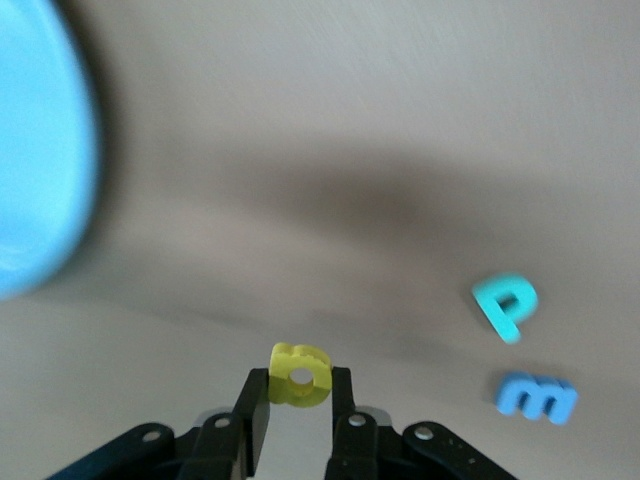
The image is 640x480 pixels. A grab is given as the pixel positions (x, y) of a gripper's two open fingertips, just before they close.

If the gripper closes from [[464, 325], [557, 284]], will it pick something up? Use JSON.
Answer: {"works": true}

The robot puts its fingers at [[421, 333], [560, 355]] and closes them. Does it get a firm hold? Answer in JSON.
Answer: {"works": false, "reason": "slips"}

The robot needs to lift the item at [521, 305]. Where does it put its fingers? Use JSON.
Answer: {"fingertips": [[465, 325], [556, 281]]}

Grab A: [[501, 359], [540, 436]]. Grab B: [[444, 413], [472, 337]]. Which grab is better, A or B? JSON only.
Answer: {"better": "A", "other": "misses"}

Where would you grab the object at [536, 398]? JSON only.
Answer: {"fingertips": [[518, 425], [550, 360]]}

